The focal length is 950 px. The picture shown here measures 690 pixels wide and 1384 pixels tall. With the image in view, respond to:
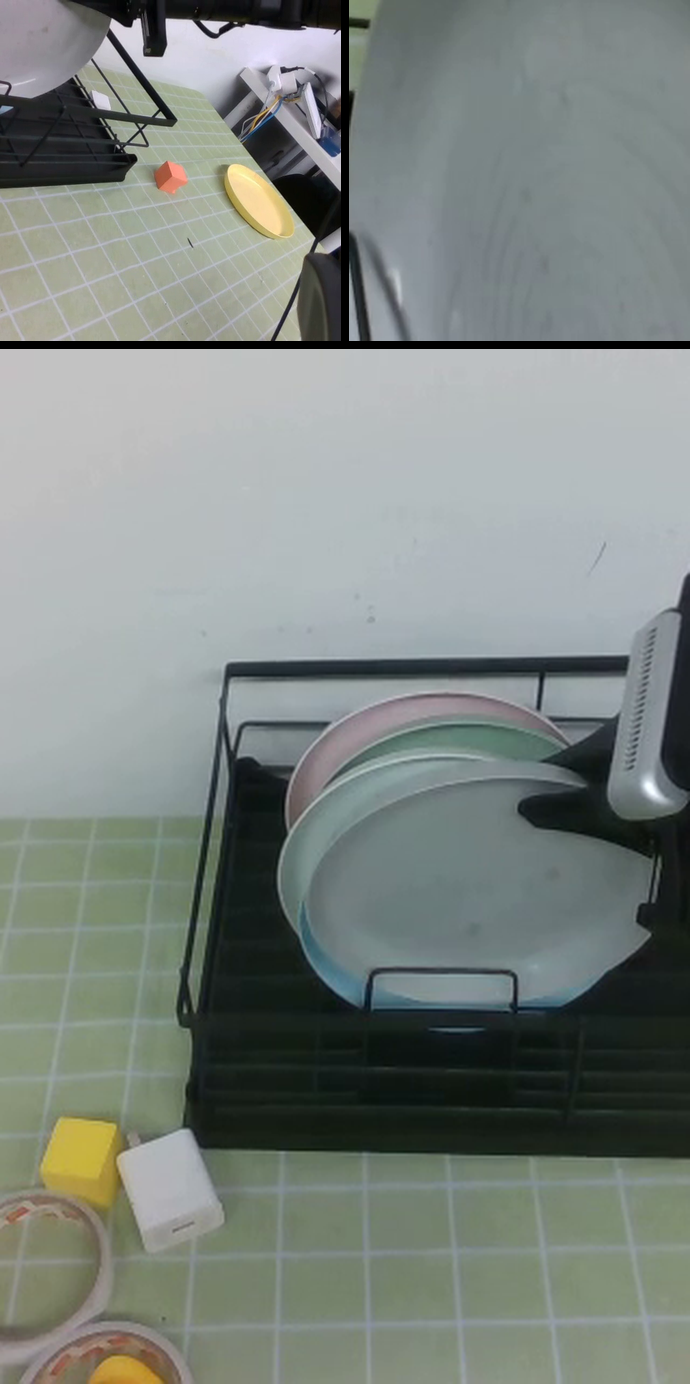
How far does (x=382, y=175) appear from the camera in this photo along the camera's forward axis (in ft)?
0.91

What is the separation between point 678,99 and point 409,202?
11.5 cm

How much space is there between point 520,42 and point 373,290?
98 millimetres

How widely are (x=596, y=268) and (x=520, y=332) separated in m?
0.03

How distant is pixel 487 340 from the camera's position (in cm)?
24.1

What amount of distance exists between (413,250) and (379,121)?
0.127 ft

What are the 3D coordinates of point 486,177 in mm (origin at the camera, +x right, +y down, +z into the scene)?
(-9, 2, 242)

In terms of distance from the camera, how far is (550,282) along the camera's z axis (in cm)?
21.9

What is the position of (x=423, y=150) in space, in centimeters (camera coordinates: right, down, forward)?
(-2.7, -0.6, 26.8)

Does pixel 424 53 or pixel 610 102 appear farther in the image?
pixel 424 53

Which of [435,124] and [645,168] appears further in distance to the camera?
[435,124]

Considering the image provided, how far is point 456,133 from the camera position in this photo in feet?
0.83

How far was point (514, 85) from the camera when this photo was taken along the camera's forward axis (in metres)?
0.23

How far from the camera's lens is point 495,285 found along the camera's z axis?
0.786 ft

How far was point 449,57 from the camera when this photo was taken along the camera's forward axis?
0.25 meters

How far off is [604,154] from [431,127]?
0.07 metres

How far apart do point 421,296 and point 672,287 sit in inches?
4.13

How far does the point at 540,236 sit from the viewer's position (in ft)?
0.73

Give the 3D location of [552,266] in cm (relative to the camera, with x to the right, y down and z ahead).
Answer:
(0.8, 2.2, 21.8)

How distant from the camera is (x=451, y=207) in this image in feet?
0.85
